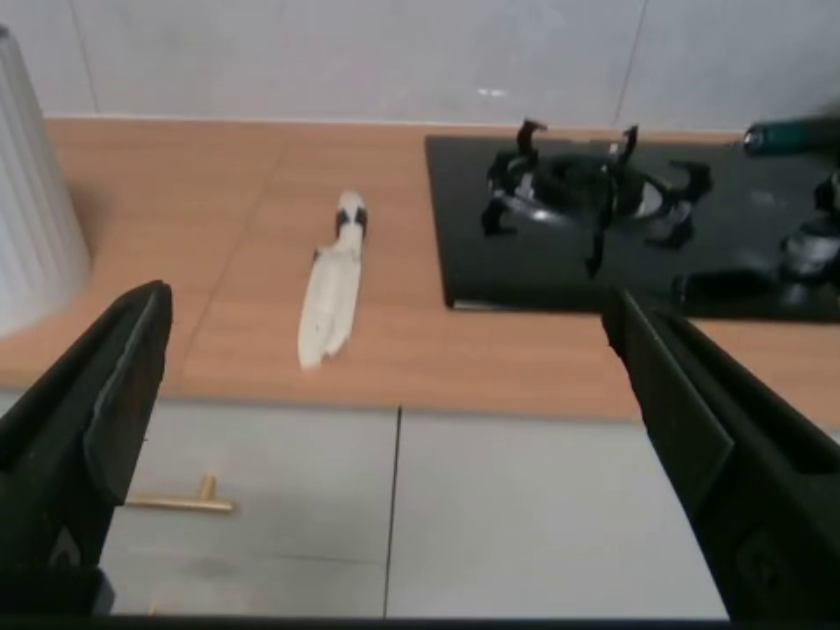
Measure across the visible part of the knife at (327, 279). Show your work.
True span: about 4.2 cm
Edge pixels: (310, 276), (357, 285)
Apparent span = sqrt((357 - 310)^2 + (285 - 276)^2) = 48 px
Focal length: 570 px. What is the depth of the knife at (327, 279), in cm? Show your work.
Distance from the camera = focal length * true span / apparent span = 570 * 4.2 / 48 = 49.9 cm
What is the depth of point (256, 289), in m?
0.509
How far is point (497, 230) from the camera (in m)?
0.605
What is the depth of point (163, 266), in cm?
53.7
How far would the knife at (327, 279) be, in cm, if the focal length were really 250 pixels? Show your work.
Distance from the camera = focal length * true span / apparent span = 250 * 4.2 / 48 = 21.9 cm
